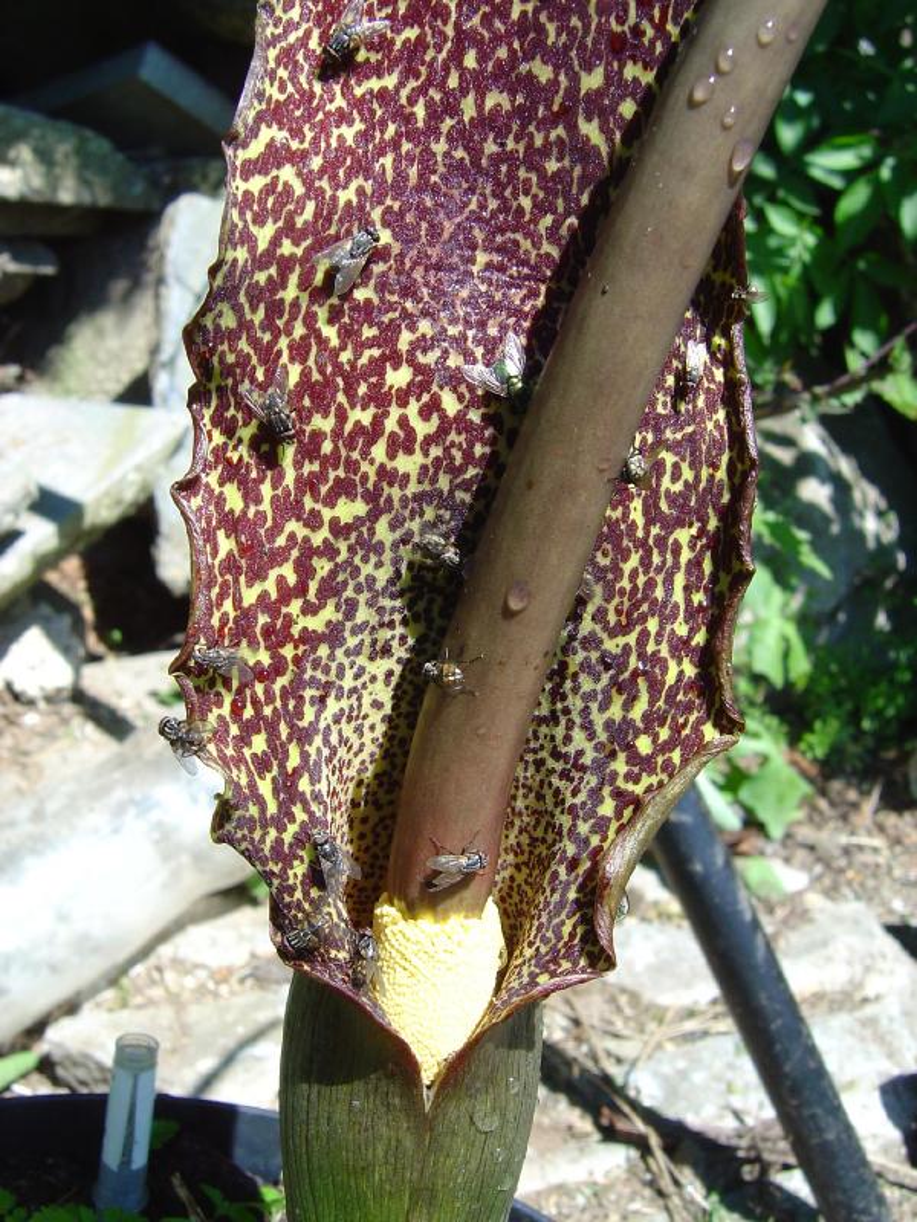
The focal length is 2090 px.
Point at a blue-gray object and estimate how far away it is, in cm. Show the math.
Location: (127, 1126)
Edges: (118, 1209), (138, 1036)
Size in the image = √((138 − 118)² + (1209 − 1036)²) = 174 px
Real size ≈ 2.7 cm
Depth = focal length × real size ÷ size in the image = 2090 × 2.7 ÷ 174 = 32.4 cm
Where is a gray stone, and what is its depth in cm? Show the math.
Location: (171, 359)
Edges: (168, 588), (190, 194)
Size in the image = √((190 − 168)² + (588 − 194)²) = 395 px
Real size ≈ 13.5 cm
Depth = focal length × real size ÷ size in the image = 2090 × 13.5 ÷ 395 = 71.4 cm
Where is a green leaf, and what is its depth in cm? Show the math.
Location: (774, 795)
Edges: (774, 839), (775, 756)
Size in the image = √((775 − 774)² + (839 − 756)²) = 83 px
Real size ≈ 2.7 cm
Depth = focal length × real size ÷ size in the image = 2090 × 2.7 ÷ 83 = 68.0 cm
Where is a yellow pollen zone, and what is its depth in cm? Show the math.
Location: (436, 976)
Edges: (428, 1083), (437, 915)
Size in the image = √((437 − 428)² + (1083 − 915)²) = 168 px
Real size ≈ 2.1 cm
Depth = focal length × real size ÷ size in the image = 2090 × 2.1 ÷ 168 = 26.1 cm
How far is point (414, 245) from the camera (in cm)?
25.7
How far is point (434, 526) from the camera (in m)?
0.27
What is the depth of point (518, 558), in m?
0.24
